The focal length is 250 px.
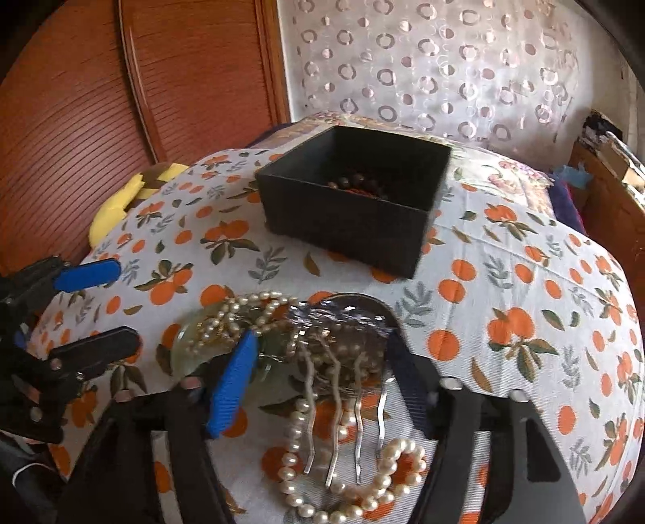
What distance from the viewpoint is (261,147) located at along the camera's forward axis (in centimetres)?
89.5

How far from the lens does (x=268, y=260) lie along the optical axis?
19.0 centimetres

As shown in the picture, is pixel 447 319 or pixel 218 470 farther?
pixel 447 319

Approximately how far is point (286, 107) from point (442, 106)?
137.8 cm

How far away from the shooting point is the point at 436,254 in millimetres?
179

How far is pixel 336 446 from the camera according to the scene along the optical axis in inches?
3.93

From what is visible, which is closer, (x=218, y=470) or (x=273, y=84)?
(x=218, y=470)

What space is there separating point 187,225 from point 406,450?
0.272m

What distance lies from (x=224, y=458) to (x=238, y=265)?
0.459 ft

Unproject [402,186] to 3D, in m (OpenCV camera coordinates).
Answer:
(0.081, -0.085, 0.229)

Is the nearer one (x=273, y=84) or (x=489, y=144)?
(x=273, y=84)

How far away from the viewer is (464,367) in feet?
0.395

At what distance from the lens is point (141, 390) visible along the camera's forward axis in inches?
4.77

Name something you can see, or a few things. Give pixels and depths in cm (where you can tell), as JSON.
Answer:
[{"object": "black box", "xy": [347, 218], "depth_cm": 15.4}, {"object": "orange-print bedspread", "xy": [524, 282], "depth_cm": 15.2}, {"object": "pearl necklace", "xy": [289, 459]}, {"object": "metal hair comb", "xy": [339, 323], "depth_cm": 12.9}]

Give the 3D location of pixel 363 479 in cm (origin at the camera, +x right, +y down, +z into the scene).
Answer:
(2.1, 10.1, 8.8)

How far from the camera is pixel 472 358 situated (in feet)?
0.403

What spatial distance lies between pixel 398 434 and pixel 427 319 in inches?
2.89

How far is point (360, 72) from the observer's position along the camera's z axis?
4.908 ft
